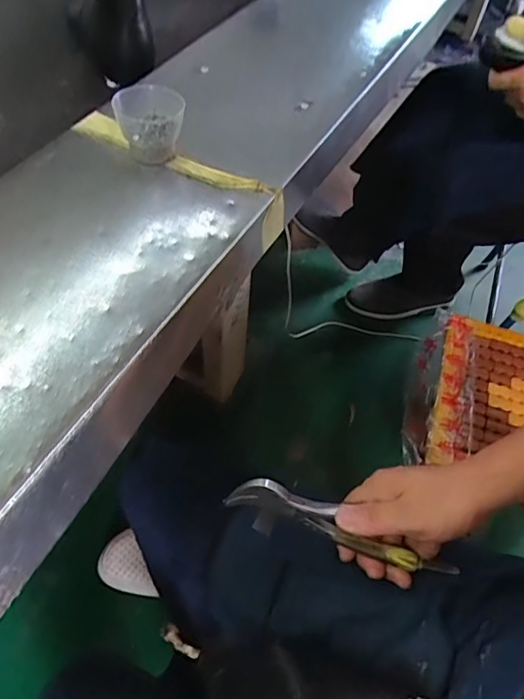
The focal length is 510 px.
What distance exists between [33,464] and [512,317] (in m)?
0.915

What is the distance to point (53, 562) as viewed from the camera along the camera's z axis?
0.870m

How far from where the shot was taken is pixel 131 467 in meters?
0.544

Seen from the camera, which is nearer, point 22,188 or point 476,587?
point 476,587

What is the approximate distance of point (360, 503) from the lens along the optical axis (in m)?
0.417

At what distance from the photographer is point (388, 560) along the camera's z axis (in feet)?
1.388

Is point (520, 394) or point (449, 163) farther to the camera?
point (449, 163)

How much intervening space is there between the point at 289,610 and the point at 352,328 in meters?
0.850

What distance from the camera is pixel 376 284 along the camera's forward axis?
1.259 m

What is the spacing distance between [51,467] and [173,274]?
17.5 cm

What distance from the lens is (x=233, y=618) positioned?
0.452 meters

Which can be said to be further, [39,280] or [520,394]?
[520,394]

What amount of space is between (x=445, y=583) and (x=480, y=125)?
0.651 metres

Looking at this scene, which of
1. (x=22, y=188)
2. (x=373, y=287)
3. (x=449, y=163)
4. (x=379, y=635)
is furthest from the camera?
(x=373, y=287)

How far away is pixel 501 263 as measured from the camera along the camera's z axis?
1.105m

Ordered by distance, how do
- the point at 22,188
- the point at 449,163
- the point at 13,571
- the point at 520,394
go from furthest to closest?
the point at 449,163
the point at 520,394
the point at 22,188
the point at 13,571

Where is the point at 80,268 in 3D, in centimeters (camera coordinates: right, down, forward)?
(-14.7, -6.6, 41.4)

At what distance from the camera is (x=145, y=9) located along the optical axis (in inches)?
24.33

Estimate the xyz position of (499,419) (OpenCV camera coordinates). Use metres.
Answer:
(0.287, 0.084, 0.619)

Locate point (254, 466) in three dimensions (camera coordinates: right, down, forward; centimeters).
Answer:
(-1.6, 23.6, 103.7)

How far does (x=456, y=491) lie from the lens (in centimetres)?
38.5

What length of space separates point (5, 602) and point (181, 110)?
0.423 metres

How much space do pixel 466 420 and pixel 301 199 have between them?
76.3 centimetres
